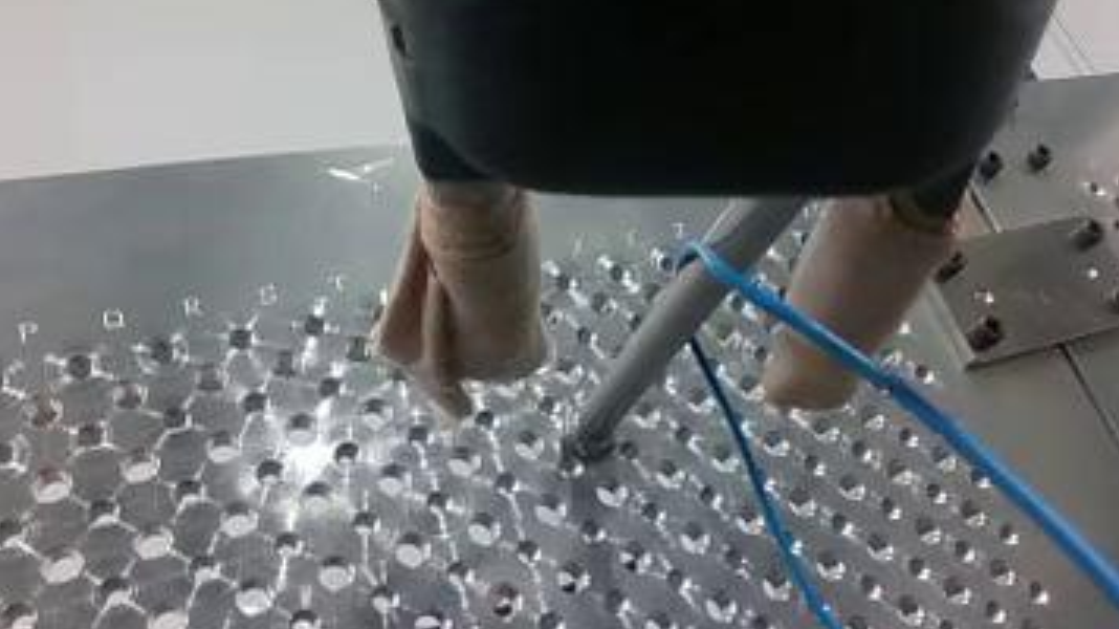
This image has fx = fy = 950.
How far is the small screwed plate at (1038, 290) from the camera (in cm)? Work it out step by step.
Actual size ≈ 5.2 cm
Edges: (1019, 226), (1053, 348)
Size in pixels = sqrt((1053 - 1019)^2 + (348 - 226)^2) = 127 px
Depth = focal length * actual size / size in pixels = 950 * 5.2 / 127 = 38.9 cm
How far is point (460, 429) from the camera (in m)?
0.278
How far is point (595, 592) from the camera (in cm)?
26.7
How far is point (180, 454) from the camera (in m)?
0.250
